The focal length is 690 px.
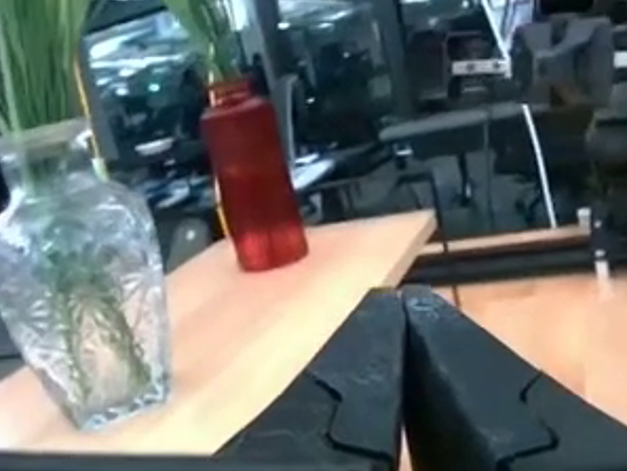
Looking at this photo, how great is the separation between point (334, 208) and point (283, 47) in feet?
4.692

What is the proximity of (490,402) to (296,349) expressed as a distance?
10.44 inches

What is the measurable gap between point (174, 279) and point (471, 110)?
73.7 centimetres

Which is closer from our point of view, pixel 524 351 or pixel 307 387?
pixel 307 387

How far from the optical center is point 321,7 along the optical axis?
3.325 metres

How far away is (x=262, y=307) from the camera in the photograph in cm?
40.3

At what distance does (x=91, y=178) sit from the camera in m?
0.285

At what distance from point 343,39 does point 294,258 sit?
9.944ft

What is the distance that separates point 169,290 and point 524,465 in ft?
1.466

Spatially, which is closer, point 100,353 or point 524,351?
point 100,353

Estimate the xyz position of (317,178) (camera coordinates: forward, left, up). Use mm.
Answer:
(2166, -14, 182)

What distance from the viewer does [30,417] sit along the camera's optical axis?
32.7 cm

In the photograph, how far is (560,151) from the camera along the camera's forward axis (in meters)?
1.027

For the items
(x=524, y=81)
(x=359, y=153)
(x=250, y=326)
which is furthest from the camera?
(x=359, y=153)

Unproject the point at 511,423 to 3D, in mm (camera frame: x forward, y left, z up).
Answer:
(65, -19, -18)

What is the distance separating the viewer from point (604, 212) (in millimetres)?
797

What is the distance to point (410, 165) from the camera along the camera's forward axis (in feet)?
3.872

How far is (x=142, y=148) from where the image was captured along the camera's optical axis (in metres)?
3.948

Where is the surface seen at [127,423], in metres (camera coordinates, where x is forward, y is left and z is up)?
(0.294, 0.079, -0.080)

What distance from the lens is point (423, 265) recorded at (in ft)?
2.721

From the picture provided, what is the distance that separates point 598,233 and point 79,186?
629mm

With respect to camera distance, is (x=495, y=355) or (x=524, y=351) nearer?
(x=495, y=355)

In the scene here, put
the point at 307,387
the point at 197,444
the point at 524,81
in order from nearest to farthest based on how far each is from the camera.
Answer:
the point at 307,387
the point at 197,444
the point at 524,81
